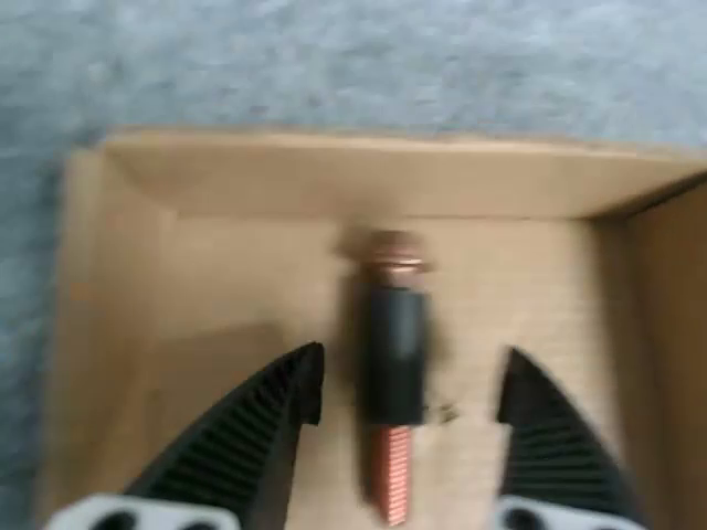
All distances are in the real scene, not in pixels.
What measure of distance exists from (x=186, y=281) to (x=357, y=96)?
3.01 inches

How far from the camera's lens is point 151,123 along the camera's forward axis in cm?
14.8

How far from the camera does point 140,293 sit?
12.6 cm

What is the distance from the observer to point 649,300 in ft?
0.490

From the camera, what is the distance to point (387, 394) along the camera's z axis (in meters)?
0.127

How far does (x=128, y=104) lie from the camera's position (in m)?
0.149

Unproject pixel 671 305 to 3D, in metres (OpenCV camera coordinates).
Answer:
(0.086, 0.011, 0.141)

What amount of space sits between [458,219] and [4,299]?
5.06 inches

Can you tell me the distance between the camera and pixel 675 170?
0.403ft

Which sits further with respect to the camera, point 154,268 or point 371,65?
point 371,65

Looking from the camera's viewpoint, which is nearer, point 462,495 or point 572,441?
point 572,441

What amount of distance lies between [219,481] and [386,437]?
0.056 m

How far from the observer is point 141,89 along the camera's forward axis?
0.493 ft

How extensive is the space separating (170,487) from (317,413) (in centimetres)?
4.4

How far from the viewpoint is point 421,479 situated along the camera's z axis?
5.28 inches

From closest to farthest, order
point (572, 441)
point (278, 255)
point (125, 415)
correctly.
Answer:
point (572, 441) < point (125, 415) < point (278, 255)

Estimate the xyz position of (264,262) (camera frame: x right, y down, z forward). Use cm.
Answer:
(-2.9, -0.1, 14.2)
